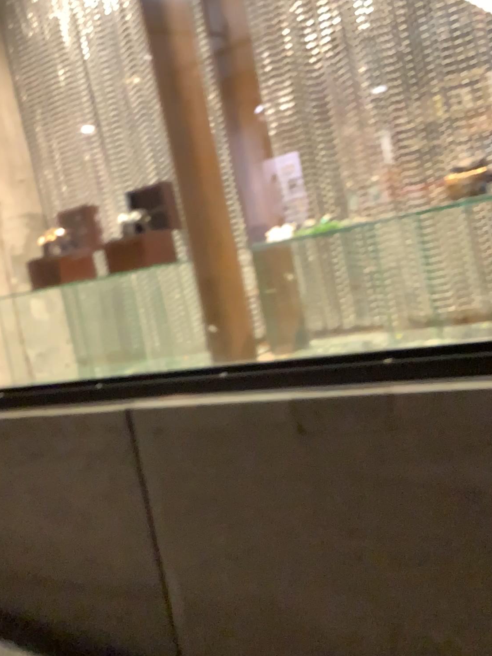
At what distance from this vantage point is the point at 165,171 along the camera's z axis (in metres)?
2.29

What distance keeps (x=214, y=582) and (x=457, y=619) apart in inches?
22.6

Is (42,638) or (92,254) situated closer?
(42,638)

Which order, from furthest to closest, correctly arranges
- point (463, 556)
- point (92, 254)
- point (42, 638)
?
1. point (92, 254)
2. point (42, 638)
3. point (463, 556)

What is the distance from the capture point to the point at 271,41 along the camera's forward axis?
2.01 m

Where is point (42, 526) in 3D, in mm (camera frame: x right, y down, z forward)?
(-568, 553, 2020)

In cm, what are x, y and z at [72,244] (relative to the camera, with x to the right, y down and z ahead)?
(-57, -27, 231)

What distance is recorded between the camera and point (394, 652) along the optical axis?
149cm

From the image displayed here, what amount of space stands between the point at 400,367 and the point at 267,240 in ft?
2.01

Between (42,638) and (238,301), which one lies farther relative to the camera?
(42,638)

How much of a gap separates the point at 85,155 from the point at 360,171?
1004 mm

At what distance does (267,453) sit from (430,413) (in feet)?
1.25

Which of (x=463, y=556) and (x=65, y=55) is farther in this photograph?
(x=65, y=55)

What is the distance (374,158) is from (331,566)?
1063mm

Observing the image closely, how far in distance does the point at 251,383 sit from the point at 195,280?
327 millimetres

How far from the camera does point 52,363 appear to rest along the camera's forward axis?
8.57ft

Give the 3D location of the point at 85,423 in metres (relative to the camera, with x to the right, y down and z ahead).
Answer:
(-0.41, 0.24, 1.84)

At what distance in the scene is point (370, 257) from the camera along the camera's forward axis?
78.6 inches

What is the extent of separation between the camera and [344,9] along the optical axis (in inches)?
74.9

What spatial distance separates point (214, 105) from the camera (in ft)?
5.67

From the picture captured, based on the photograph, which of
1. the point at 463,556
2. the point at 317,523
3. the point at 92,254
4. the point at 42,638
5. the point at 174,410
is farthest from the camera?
the point at 92,254

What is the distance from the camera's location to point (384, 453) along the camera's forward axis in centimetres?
141

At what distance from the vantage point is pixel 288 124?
208 centimetres
